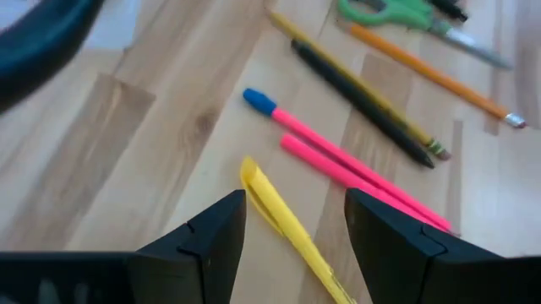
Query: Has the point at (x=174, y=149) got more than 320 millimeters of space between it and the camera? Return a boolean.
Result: false
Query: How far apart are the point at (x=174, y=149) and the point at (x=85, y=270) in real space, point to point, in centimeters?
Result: It's about 14.5 centimeters.
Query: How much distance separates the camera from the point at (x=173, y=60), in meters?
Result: Around 0.193 meters.
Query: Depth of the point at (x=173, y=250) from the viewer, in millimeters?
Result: The point at (x=173, y=250) sits about 60 millimeters away.
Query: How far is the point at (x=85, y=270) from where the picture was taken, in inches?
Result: The camera is 1.4 inches from the point at (x=85, y=270).
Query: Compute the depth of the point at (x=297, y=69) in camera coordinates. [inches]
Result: Depth: 8.4 inches.
